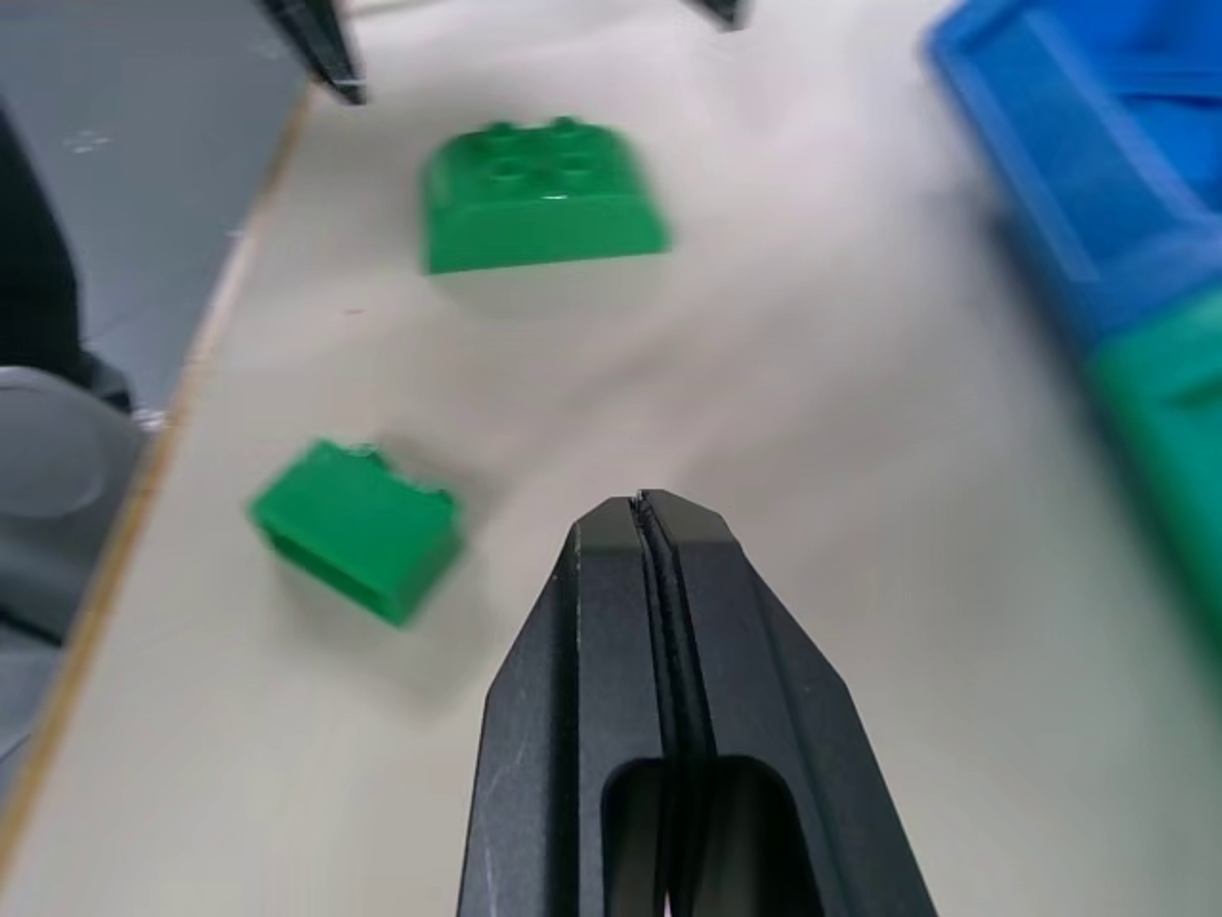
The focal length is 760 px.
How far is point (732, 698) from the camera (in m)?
0.062
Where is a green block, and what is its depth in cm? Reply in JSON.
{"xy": [558, 191], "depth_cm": 18.5}
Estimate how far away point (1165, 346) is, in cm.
13.5
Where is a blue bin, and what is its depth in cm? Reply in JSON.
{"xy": [1093, 96], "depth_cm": 16.3}
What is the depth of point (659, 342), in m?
0.185
